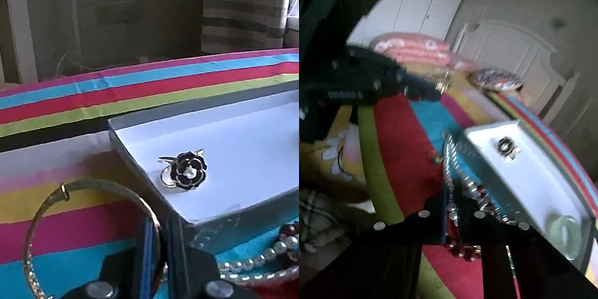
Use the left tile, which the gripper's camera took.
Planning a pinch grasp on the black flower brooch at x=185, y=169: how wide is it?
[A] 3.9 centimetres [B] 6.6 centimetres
A
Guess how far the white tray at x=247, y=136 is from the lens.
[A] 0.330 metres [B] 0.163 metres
A
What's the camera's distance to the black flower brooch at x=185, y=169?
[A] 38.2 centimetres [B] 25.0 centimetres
B
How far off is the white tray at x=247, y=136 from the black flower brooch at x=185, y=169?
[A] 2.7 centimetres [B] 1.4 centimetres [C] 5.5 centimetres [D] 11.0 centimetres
D
